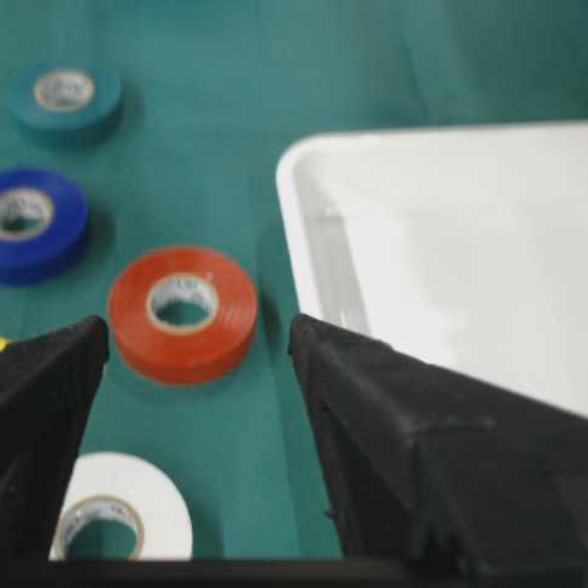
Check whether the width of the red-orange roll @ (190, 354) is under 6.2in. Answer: Yes
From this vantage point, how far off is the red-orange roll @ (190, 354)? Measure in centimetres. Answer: That's 37.6cm.
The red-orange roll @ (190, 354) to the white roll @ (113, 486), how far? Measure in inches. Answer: Roughly 2.9in in a straight line.
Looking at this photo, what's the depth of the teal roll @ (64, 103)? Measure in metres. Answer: Depth: 0.503m.
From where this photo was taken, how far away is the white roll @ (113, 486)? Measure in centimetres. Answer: Close to 33.5cm.
